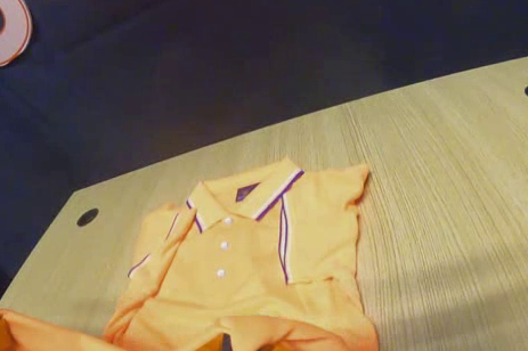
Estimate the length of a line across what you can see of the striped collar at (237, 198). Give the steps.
Actual size ≈ 14.7 cm
Endpoints: (193, 211), (295, 182)
Size in pixels = sqrt((295 - 193)^2 + (211 - 182)^2) = 106 px
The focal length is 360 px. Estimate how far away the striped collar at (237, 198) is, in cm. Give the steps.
Depth = focal length * actual size / size in pixels = 360 * 14.7 / 106 = 49.9 cm
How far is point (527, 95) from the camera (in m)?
0.39
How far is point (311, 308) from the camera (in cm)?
30.1
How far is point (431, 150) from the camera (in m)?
0.40
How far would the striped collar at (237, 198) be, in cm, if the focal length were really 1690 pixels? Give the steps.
Depth = focal length * actual size / size in pixels = 1690 * 14.7 / 106 = 234.4 cm
